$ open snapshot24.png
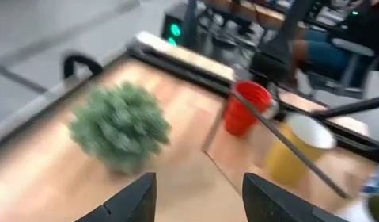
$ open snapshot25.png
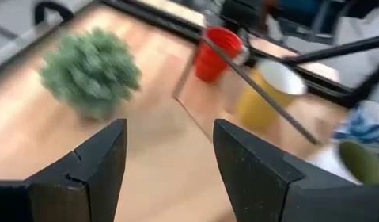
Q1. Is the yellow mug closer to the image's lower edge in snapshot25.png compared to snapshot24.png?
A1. no

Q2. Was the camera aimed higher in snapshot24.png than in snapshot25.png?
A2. yes

